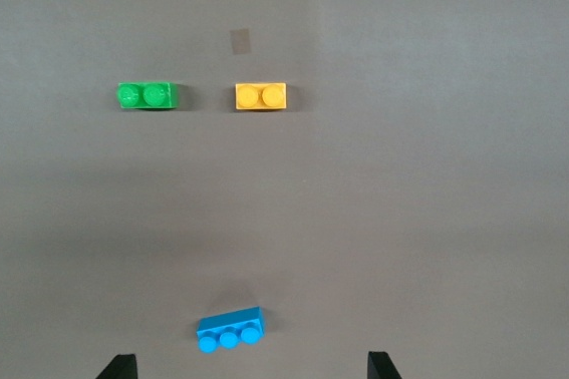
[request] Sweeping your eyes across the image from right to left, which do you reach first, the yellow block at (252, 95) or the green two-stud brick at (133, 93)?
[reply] the yellow block
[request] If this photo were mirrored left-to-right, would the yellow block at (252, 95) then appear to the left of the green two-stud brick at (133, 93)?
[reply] yes
